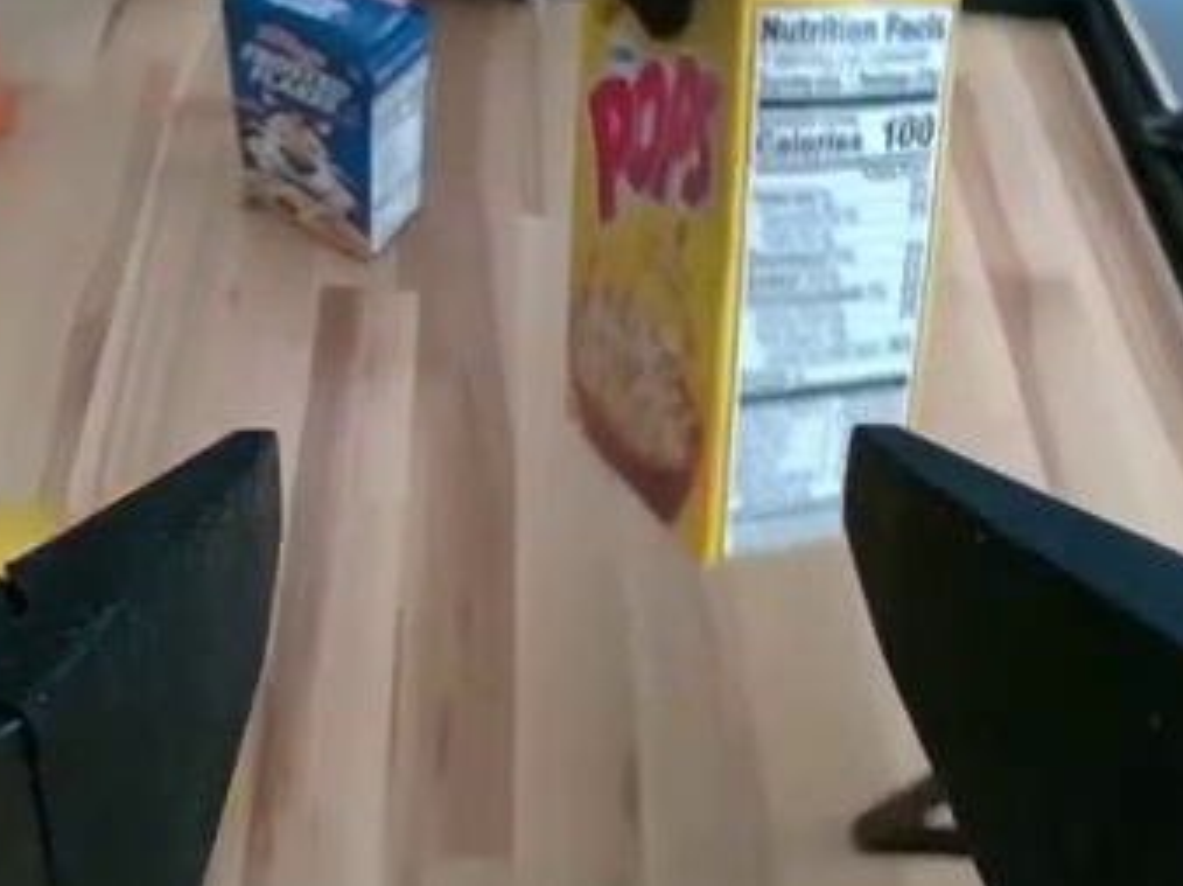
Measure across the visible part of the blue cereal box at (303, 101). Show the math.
Actual size ~ 8.2 cm
Opposite edges: (236, 101), (425, 101)
Size in the image = 425 - 236 = 189 px
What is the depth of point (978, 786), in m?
0.083
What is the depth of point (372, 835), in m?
0.376
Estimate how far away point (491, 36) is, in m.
0.618
